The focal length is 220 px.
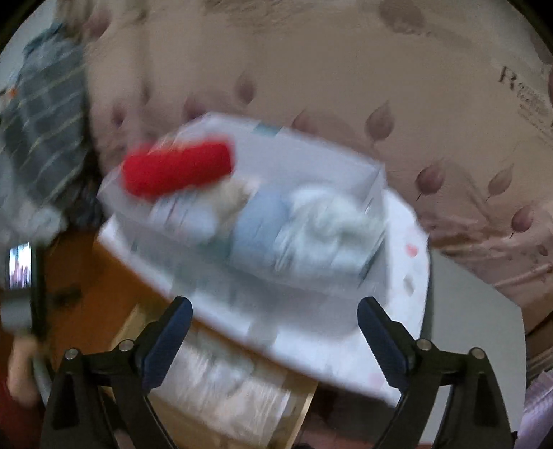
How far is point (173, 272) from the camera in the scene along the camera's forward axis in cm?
22.9

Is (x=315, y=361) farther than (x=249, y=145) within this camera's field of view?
No

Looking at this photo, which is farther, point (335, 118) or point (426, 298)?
point (335, 118)

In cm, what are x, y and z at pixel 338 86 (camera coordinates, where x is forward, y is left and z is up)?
(34.9, -11.6, 26.3)

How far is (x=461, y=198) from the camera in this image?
0.356 metres

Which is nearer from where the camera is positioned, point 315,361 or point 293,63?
point 315,361

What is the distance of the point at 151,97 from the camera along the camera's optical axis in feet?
1.508

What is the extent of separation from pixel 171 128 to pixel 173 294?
487 millimetres

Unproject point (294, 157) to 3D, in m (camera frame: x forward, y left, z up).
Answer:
(0.335, -0.028, 0.105)

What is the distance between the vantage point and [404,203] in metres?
0.430

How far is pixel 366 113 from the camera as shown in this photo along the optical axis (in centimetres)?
36.3

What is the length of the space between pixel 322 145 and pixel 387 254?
0.196 metres

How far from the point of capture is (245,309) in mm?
226

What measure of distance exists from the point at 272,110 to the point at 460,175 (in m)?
0.427

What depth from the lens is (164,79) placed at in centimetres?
42.5

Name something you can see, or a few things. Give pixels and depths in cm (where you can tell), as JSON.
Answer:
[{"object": "pale mint-green soft cotton underwear", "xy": [330, 223]}, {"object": "red rolled cloth", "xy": [176, 170], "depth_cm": 19.2}]

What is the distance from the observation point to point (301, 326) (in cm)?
21.1

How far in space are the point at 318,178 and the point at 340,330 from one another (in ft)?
0.762
